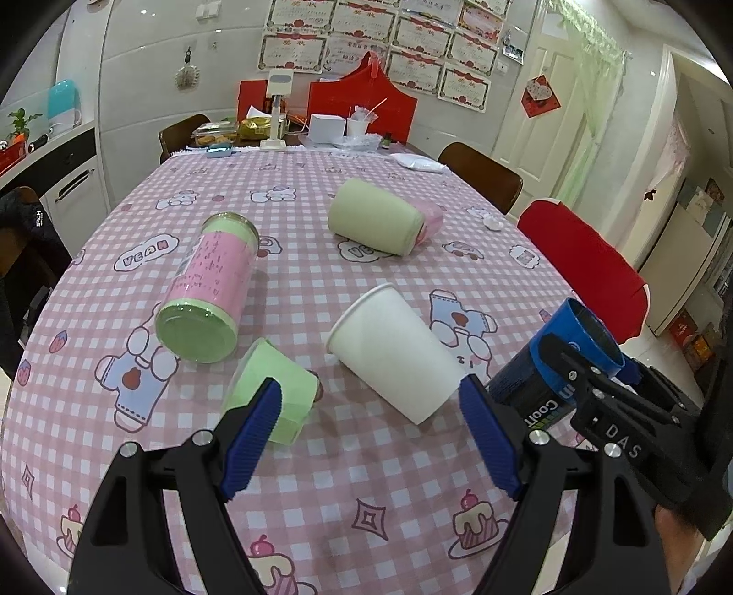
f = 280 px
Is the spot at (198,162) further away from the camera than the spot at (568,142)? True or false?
false

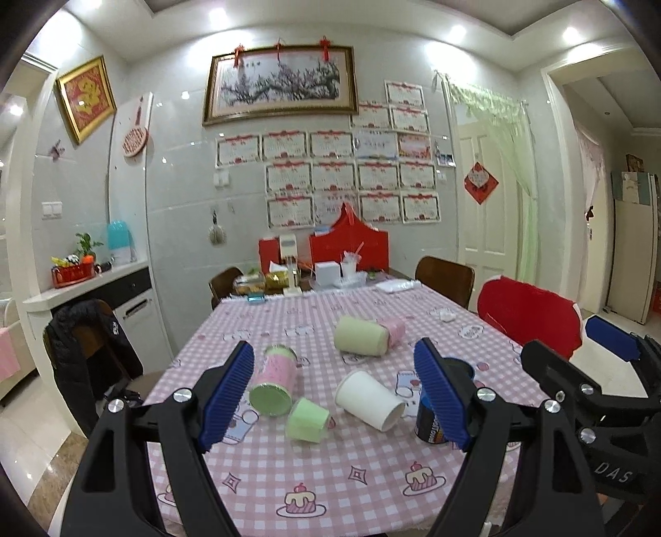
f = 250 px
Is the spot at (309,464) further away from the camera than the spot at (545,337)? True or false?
false

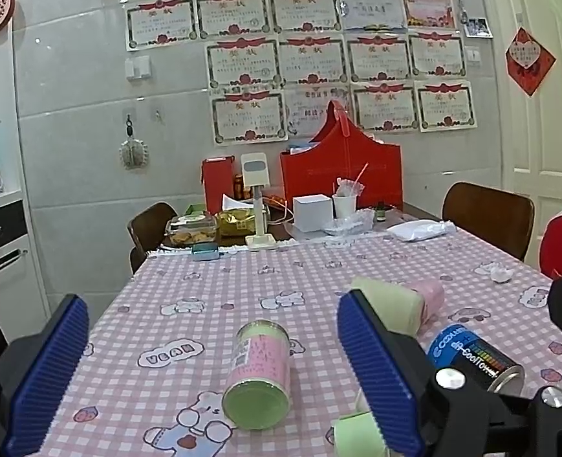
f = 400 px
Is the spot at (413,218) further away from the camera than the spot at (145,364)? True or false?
true

